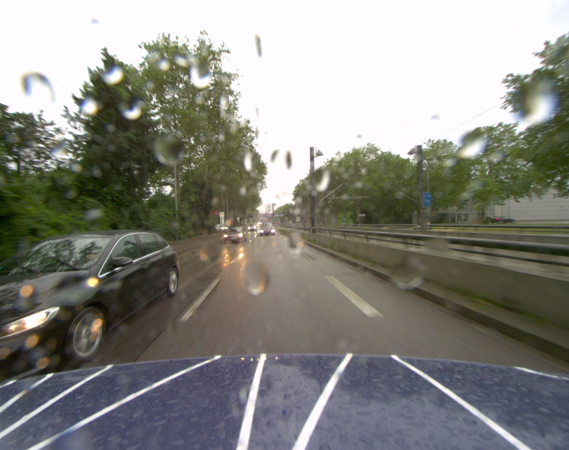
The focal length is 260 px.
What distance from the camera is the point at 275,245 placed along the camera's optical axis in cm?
1794

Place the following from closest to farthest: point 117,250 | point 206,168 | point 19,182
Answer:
point 117,250, point 19,182, point 206,168

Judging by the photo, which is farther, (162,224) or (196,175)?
(196,175)

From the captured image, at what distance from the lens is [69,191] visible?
12.6 meters

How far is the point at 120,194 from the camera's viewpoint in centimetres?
1505

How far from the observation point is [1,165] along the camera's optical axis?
24.5 feet

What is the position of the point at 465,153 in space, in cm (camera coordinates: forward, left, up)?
(4574, -3009, 1190)

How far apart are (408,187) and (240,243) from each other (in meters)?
63.1

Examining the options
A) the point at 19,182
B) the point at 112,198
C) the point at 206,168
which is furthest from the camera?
the point at 206,168

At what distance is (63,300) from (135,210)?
1548 cm

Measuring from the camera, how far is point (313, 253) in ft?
42.7

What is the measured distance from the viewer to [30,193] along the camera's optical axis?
8.08m

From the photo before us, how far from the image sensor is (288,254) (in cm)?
1269

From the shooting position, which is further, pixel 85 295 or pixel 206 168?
pixel 206 168

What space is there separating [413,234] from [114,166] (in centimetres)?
2051

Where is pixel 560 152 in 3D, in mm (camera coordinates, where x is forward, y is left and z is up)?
(27551, -26900, 7122)

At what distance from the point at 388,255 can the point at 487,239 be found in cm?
958

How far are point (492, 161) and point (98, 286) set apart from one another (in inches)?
2202

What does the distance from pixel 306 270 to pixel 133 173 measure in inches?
595

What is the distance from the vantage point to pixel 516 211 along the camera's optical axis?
209 feet

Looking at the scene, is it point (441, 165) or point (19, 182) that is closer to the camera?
point (19, 182)

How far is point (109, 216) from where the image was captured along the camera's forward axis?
1346 cm

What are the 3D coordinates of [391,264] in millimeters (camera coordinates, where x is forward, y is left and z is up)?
(7308, -2917, -1099)
